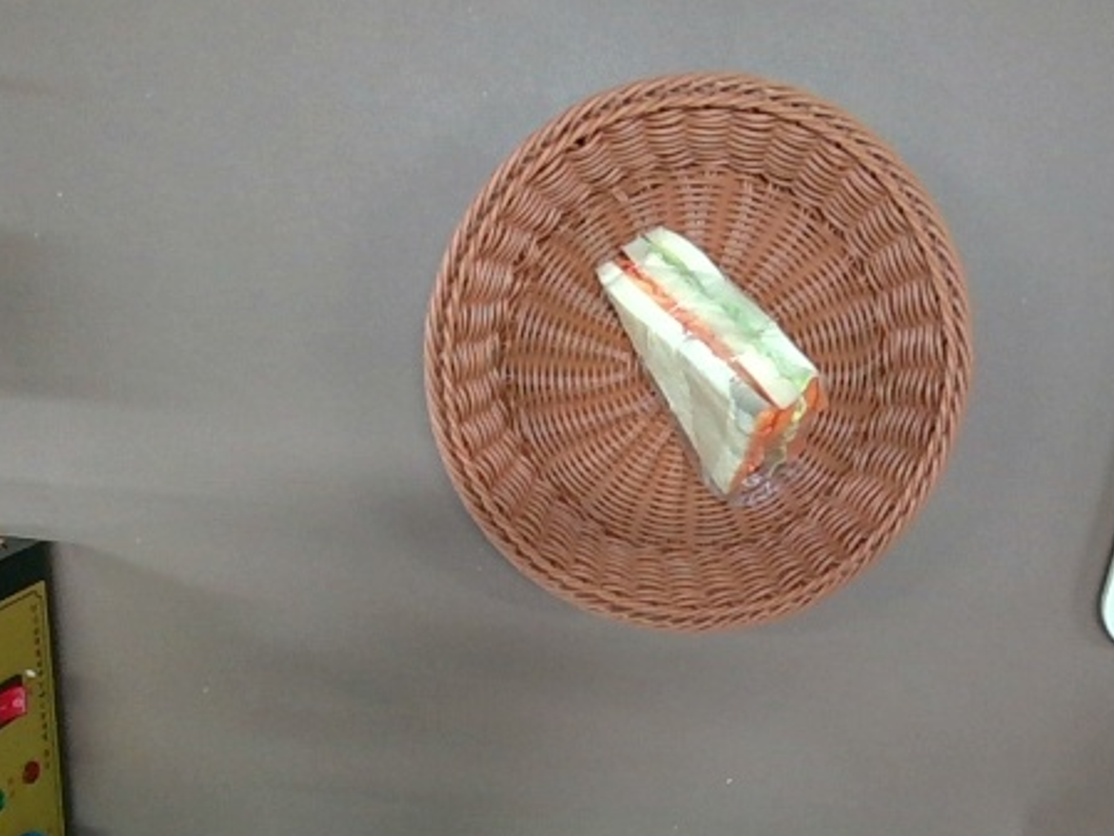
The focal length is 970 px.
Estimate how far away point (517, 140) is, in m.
0.54
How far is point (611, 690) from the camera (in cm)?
62.3
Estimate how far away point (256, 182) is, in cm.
54.2
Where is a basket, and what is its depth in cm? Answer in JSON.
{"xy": [537, 489], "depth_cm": 56.8}
